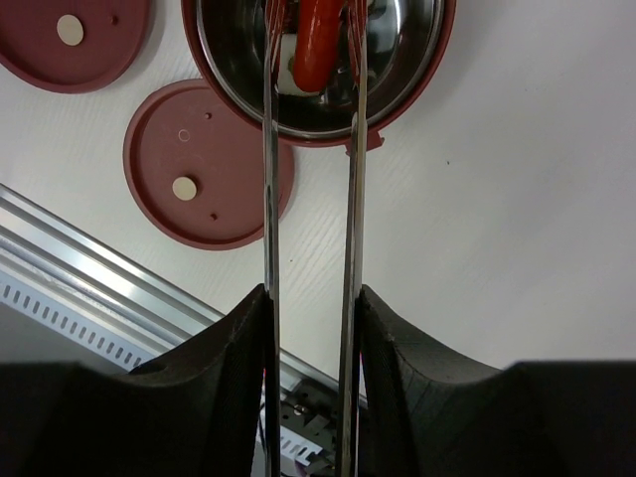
Q1. If the hand keeps moving straight where it points, how far until the fingertips are level with the bowl at pixel x=407, y=30?
[A] 33.8 centimeters
[B] 17.6 centimeters
[C] 9.1 centimeters
A1. [B]

Q2. State whether the bowl at pixel x=407, y=30 appears left or right of the gripper.
[A] left
[B] right
A2. [B]

Q3. How far should you strafe to line up with the lid at pixel x=193, y=158?
[A] right 10.1 centimeters
[B] left 10.1 centimeters
A3. [B]

Q4. Along the line the hand is pointing, how far ahead of the fingertips does the lid at pixel x=193, y=158 lie?
[A] 10.9 centimeters
[B] 31.8 centimeters
[C] 18.6 centimeters
[D] 6.3 centimeters
A4. [C]

